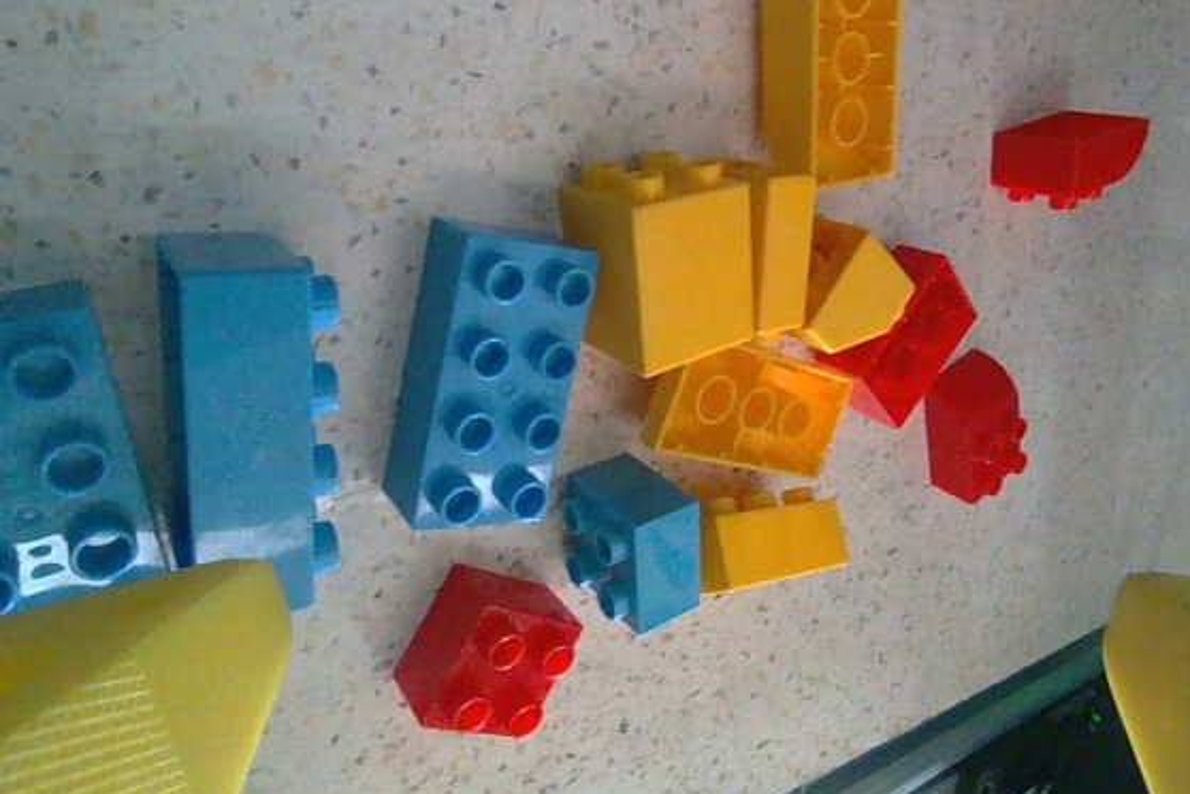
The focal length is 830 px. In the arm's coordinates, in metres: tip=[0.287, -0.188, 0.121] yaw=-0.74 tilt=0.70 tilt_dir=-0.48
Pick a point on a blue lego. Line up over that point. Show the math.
Blue lego: at (77, 526)
Where the gripper would land: (368, 345)
Error right in the image ≈ -0.055 m
Error up in the image ≈ -0.012 m
Image right, in the arm's axes = (cos(yaw), sin(yaw)) = (cos(-0.74), sin(-0.74)) = (0.738, -0.674)
Image up, in the arm's axes = (-sin(yaw), cos(yaw)) = (0.674, 0.738)
Move = error right * image right + error up * image up = -0.055 * (0.738, -0.674) + (-0.012) * (0.674, 0.738) = (-0.049, 0.028) m
Goal = tip + move = (0.287, -0.188) + (-0.049, 0.028) = (0.238, -0.160) m
Length of the move = sqrt((-0.049)^2 + 0.028^2) = 0.056 m
Lined up already (within 0.02 m)? 0.056 >= 0.02, so no
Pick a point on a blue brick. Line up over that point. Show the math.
Blue brick: at (500, 316)
Where the gripper would land: (368, 345)
Error right in the image ≈ 0.022 m
Error up in the image ≈ 0.008 m
Image right, in the arm's axes = (cos(yaw), sin(yaw)) = (cos(-0.74), sin(-0.74)) = (0.738, -0.674)
Image up, in the arm's axes = (-sin(yaw), cos(yaw)) = (0.674, 0.738)
Move = error right * image right + error up * image up = 0.022 * (0.738, -0.674) + 0.008 * (0.674, 0.738) = (0.022, -0.009) m
Goal = tip + move = (0.287, -0.188) + (0.022, -0.009) = (0.309, -0.197) m
Length of the move = sqrt(0.022^2 + (-0.009)^2) = 0.024 m
Lined up already (within 0.02 m)? 0.024 >= 0.02, so no
